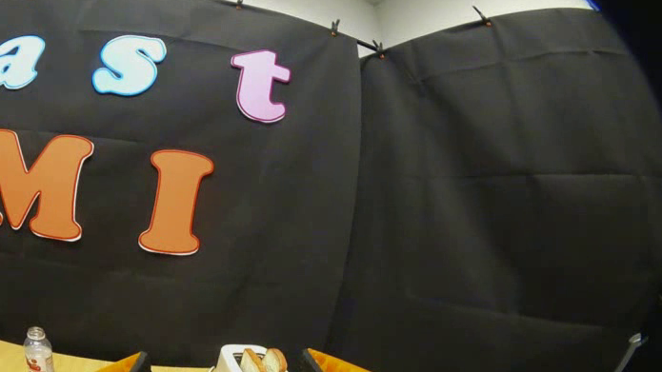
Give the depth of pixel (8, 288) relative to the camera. It's roughly 16.3 inches from the lens.
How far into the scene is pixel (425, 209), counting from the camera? Maybe 33.1 inches.
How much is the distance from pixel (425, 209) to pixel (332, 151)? I'd say 14.1 inches.
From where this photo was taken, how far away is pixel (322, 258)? Somewhere near 36.9 inches.
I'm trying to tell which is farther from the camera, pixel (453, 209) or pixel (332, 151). Farther: pixel (332, 151)
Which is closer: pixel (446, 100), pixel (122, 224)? Pixel (122, 224), by the look of it.
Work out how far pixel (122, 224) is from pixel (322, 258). 23.7 inches or so.
